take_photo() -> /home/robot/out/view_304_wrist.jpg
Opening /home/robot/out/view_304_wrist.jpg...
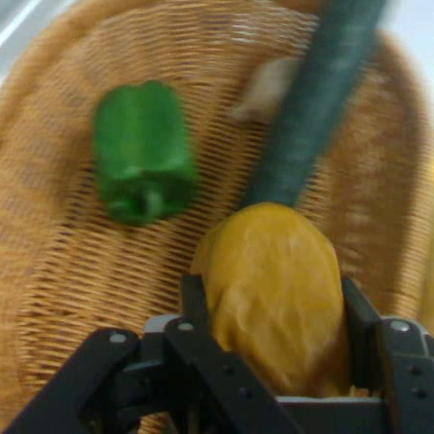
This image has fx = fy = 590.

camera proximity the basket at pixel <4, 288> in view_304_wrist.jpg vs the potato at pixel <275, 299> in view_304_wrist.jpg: the potato
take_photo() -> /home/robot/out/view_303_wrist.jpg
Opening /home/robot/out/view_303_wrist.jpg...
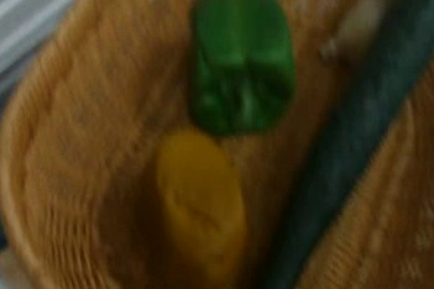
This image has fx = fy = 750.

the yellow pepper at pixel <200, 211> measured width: 4.4 centimeters
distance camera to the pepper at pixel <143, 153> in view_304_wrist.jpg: 35.4 centimeters
